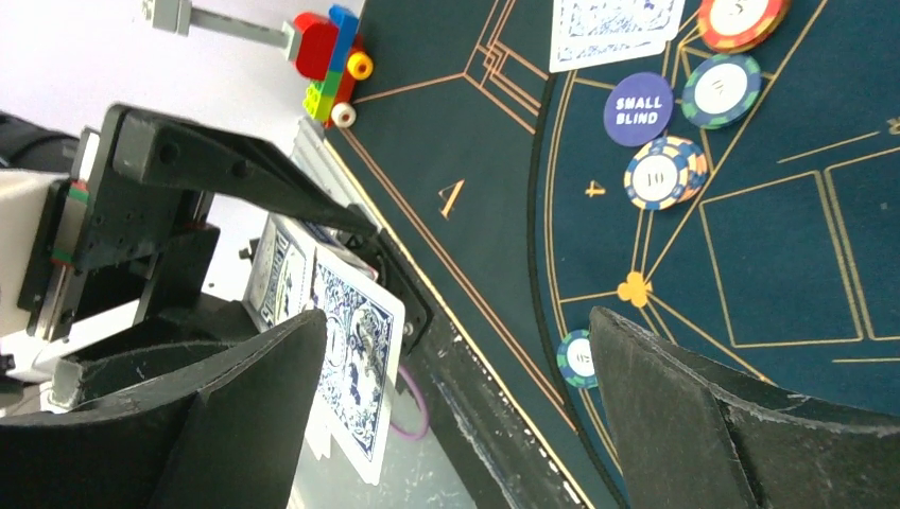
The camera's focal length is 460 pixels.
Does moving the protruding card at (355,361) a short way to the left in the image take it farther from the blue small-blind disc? yes
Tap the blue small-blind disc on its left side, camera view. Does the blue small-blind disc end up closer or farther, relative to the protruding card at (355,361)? farther
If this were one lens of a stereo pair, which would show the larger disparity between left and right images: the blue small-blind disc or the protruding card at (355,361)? the protruding card
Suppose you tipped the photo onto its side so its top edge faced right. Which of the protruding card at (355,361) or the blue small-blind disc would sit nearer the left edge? the protruding card
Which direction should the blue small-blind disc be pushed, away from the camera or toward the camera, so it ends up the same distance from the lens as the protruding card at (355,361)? toward the camera
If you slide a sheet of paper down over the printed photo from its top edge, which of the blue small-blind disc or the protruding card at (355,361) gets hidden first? the blue small-blind disc
